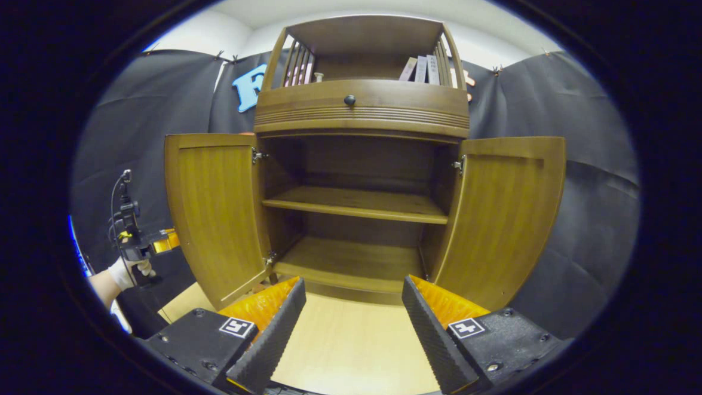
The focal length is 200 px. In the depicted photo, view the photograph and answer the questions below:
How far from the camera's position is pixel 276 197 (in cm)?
72.7

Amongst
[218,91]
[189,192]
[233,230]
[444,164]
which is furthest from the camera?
[218,91]

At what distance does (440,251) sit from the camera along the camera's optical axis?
1.923 ft

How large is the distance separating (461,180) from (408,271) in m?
0.54

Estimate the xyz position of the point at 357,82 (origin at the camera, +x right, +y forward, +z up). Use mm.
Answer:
(18, 464, 379)

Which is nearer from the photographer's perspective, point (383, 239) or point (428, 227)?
point (428, 227)

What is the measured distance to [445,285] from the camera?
0.49m

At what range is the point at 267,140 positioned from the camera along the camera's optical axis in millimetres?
634

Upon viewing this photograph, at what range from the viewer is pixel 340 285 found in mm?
681

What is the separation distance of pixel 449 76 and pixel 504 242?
2.249 feet

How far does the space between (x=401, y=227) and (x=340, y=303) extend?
21.84 inches

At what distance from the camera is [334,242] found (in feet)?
3.49

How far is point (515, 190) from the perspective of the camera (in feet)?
0.79

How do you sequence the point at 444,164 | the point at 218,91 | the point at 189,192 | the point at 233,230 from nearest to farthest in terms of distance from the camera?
the point at 189,192, the point at 233,230, the point at 444,164, the point at 218,91

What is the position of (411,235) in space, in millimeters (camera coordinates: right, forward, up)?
(339, 1005, -235)

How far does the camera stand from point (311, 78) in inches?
35.50

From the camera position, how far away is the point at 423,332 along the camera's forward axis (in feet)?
0.27

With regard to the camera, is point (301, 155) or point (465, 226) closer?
point (465, 226)

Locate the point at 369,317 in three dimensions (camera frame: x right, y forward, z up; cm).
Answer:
(7.1, 60.9, -52.6)

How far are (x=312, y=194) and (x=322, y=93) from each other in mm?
466

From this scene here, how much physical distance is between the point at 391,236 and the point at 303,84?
927mm

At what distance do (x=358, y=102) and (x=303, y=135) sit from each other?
19.7 cm
